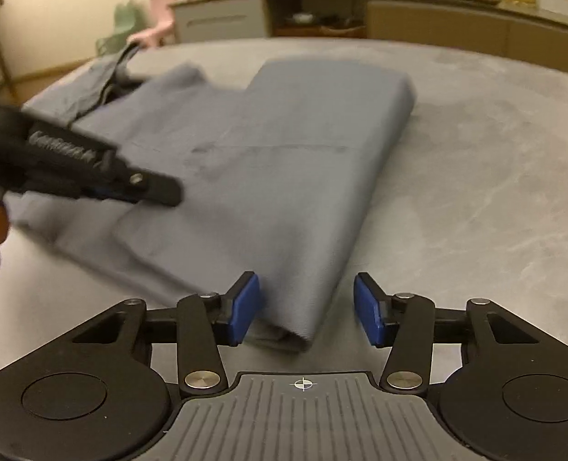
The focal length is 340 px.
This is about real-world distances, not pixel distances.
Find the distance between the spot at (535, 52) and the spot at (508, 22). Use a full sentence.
The vector from the spot at (535, 52) to the spot at (508, 22) has a length of 19.1 cm.
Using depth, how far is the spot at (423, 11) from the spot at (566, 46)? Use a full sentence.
The estimated distance from the spot at (566, 46) to the spot at (423, 11) is 68.3 cm.
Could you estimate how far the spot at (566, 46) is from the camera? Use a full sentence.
Looking through the camera, the spot at (566, 46) is about 91.2 cm away.
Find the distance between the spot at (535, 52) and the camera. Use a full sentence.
Judging by eye, the spot at (535, 52) is 99.3 cm from the camera.
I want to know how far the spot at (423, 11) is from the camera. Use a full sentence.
The estimated depth of the spot at (423, 11) from the camera is 104.1 cm.
